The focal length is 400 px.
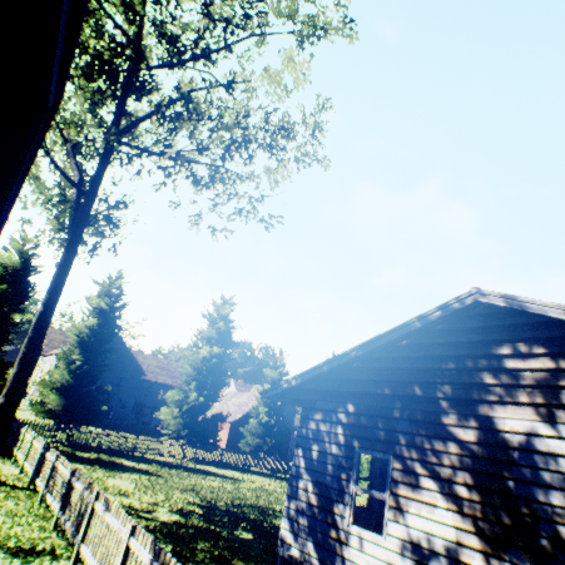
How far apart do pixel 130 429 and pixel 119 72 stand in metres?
44.5

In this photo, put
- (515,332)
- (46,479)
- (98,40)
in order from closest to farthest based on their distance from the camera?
(515,332), (46,479), (98,40)

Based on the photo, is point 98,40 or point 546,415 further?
point 98,40

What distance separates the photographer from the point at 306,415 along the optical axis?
35.1ft

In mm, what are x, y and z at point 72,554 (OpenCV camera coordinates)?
(-4686, 6098, 9435)

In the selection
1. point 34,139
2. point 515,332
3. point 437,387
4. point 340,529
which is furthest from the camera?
point 340,529

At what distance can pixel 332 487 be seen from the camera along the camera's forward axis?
9.16 meters

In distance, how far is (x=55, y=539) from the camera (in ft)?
33.2

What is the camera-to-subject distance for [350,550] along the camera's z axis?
826 centimetres

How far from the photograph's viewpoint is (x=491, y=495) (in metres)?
6.56

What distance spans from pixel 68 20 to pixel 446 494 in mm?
8360

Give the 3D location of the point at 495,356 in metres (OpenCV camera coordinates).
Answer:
(3.99, 1.38, 7.30)

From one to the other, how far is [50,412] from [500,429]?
2886 cm

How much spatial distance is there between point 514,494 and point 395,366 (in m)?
3.28

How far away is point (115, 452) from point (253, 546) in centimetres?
1892

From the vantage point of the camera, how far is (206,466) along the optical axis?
30.1 m

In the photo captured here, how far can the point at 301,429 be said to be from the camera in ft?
34.9

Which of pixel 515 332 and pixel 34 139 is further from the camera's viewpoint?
pixel 515 332

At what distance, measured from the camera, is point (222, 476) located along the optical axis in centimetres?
2691

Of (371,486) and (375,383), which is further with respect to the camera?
(371,486)

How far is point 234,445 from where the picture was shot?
171 ft

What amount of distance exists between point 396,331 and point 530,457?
10.8 ft

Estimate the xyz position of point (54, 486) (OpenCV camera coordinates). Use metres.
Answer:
(-6.69, 6.03, 12.39)
